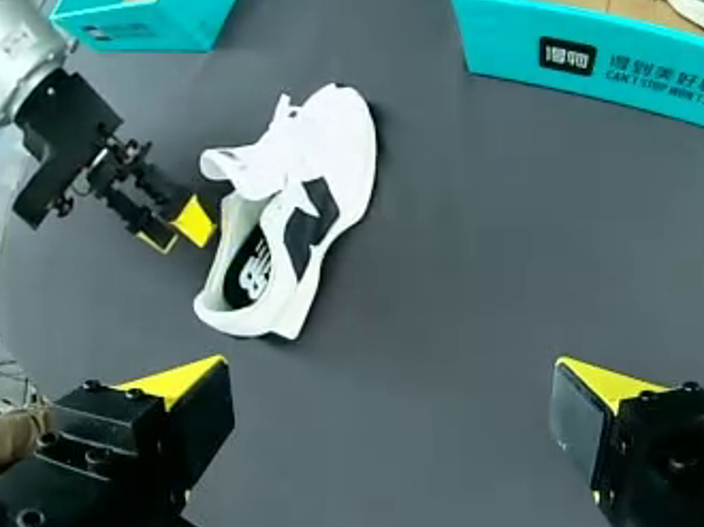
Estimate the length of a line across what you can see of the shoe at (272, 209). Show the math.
Real size ~ 15.3 cm
Endpoints: (220, 207), (362, 215)
Size in pixels = sqrt((362 - 220)**2 + (215 - 207)**2) = 142 px
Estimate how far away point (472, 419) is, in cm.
40.5
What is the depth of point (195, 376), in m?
0.10
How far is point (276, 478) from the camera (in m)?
0.44
